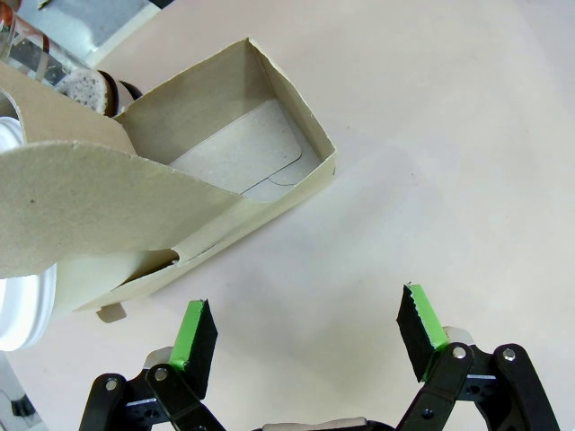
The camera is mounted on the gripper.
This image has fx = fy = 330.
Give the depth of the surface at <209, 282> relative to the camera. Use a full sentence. The range from the camera to the surface at <209, 282> is 249 mm.
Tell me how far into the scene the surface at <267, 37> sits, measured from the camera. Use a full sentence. From where the picture was taken, the surface at <267, 37> is about 255 mm away.
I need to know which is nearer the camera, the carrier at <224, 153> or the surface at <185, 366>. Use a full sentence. Between the carrier at <224, 153> and the surface at <185, 366>, the one closer to the camera is the surface at <185, 366>.
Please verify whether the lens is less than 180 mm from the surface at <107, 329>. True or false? false
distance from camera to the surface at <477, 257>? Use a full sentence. Relative to the camera, the surface at <477, 257> sits at a depth of 221 mm.
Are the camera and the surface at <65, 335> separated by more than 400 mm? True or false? false
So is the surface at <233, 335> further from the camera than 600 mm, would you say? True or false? false
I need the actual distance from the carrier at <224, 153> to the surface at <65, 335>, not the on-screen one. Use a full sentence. The distance from the carrier at <224, 153> to the surface at <65, 335> is 250 mm.
